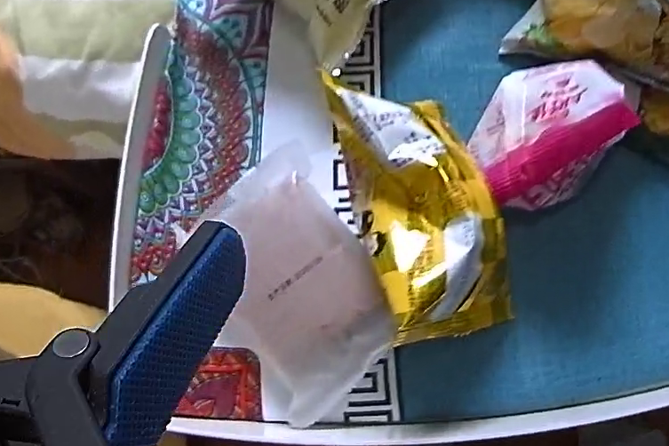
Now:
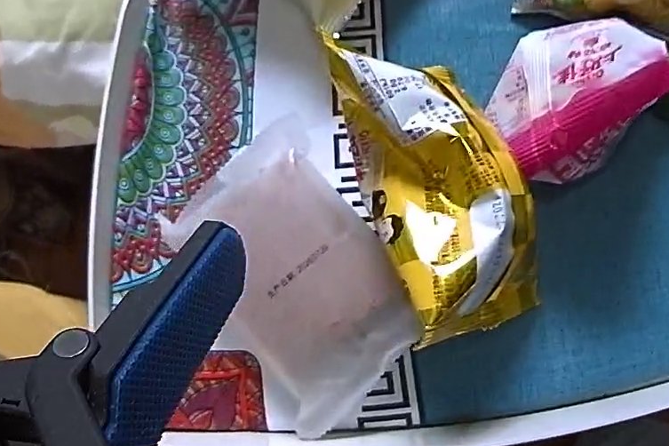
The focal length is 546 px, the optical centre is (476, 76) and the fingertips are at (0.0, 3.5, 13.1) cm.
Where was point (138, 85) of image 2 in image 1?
[159, 109]
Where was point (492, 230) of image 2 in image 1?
[462, 248]
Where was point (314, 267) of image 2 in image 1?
[309, 276]
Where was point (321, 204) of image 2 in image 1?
[318, 222]
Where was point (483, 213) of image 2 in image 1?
[456, 233]
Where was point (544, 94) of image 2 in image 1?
[518, 130]
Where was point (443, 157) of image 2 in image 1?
[423, 183]
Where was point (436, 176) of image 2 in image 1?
[417, 199]
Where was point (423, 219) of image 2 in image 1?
[404, 236]
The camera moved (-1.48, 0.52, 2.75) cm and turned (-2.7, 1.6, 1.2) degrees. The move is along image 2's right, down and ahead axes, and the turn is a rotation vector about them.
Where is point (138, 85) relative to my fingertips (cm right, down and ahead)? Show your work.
Match in image 1: (159, 109)
Lens distortion: too large to triangulate
Depth: about 21.8 cm
Right of the camera: about -15.7 cm
Down from the camera: about 0.4 cm
From the fingertips = (right, down, depth) - fingertips = (-15.7, 0.4, 21.8) - (0.0, 3.5, 13.1) = (-15.7, -3.1, 8.7) cm
Between the fingers? no
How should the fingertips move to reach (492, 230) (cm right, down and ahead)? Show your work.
Match in image 1: (462, 248)
Lens distortion: small
Without the rotation = (462, 248) rotated by (2.7, -1.6, -1.2) degrees = (450, 221)
Parallax in x = 450 - 492 = -42 px
Pixels from centre = 450 - 476 = -26 px
Depth = (focal length * move right - pixels from centre * move ahead) / parallax = (546 * (-1.48) - (-26) * 2.75) / (-42) = (-808.08 - (-71.5)) / (-42) = -736.58 / (-42) = 17.5 cm
Right of the camera: about 0.5 cm
Down from the camera: about 5.1 cm
From the fingertips = (right, down, depth) - fingertips = (0.5, 5.1, 17.5) - (0.0, 3.5, 13.1) = (0.5, 1.6, 4.4) cm
Between the fingers? no
